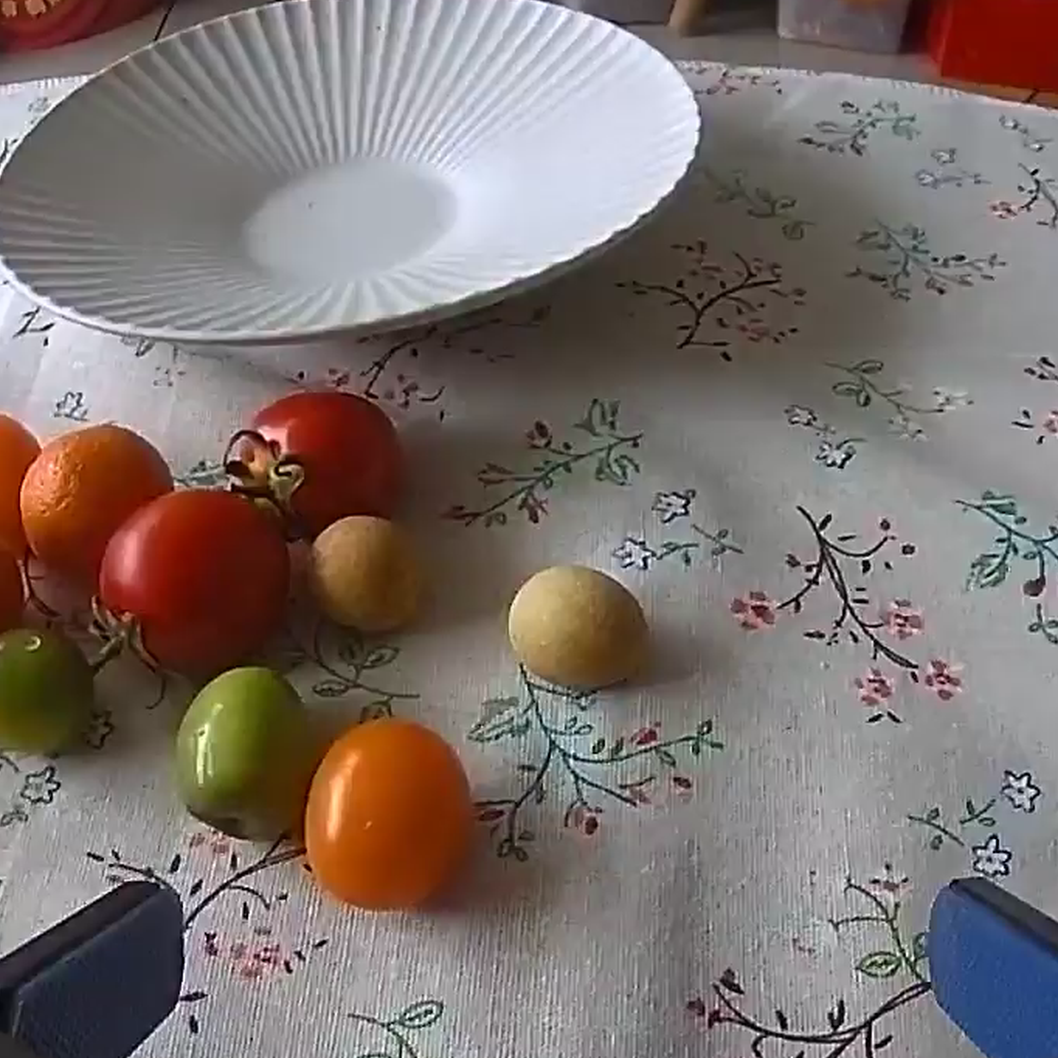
1. If this photo were rotated 90 degrees clockwise, would the green fruit at (250, 746) end up nearer the top or bottom?
top
2. Is the right half of the image free of the part of the white ribbed plate at (328, 165)?
yes
3. If the robot turns its camera a little to the right, does the white ribbed plate at (328, 165) move toward the middle of the view?
no
